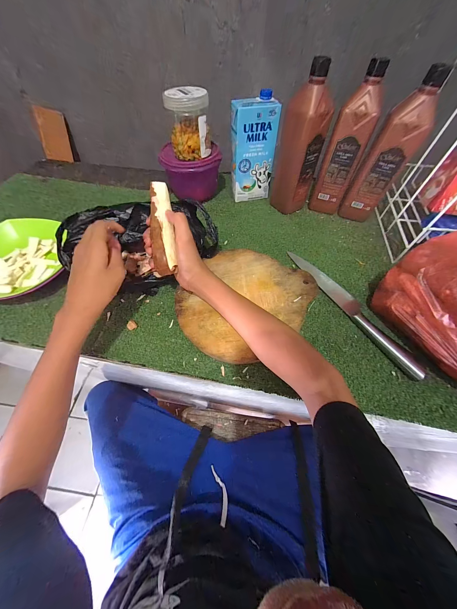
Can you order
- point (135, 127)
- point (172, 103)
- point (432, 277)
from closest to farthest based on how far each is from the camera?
point (432, 277), point (172, 103), point (135, 127)

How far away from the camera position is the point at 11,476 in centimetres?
24.8

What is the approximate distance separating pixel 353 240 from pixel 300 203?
160mm

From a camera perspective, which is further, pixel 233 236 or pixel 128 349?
pixel 233 236

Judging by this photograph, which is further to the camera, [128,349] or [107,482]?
[107,482]

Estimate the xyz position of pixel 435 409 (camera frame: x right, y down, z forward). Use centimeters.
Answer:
(31.7, 16.0, 32.7)

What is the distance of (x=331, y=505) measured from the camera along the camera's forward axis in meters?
0.23

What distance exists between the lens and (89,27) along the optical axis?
964mm

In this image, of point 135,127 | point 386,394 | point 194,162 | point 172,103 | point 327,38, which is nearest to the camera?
point 386,394

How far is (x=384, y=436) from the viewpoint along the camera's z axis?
1002 millimetres

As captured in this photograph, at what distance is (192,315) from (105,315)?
169 mm

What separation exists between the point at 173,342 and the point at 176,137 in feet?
1.44

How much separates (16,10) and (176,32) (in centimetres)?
84.8

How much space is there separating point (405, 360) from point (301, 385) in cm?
19.8

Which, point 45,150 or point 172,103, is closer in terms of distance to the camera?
point 172,103

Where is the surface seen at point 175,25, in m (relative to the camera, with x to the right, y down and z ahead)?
(-0.216, -1.134, 0.870)

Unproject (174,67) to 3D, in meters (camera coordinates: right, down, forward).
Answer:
(-0.245, -1.075, 0.973)

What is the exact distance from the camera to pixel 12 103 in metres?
1.21

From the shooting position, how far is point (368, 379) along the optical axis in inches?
13.70

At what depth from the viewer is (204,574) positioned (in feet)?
1.08

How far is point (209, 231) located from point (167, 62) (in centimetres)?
113.4

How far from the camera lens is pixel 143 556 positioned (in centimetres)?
35.1

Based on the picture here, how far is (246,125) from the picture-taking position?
455 mm
